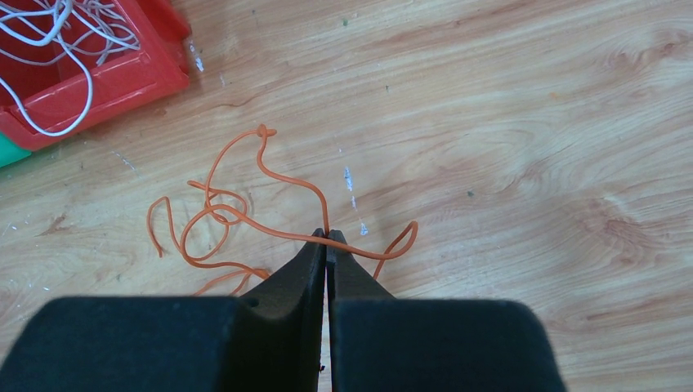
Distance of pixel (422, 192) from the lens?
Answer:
20.6 cm
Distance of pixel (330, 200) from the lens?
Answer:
21.6 cm
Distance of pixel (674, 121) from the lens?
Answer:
18.7 cm
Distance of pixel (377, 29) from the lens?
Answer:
22.4 cm
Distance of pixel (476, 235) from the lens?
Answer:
19.8 cm
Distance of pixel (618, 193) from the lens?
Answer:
18.7 cm
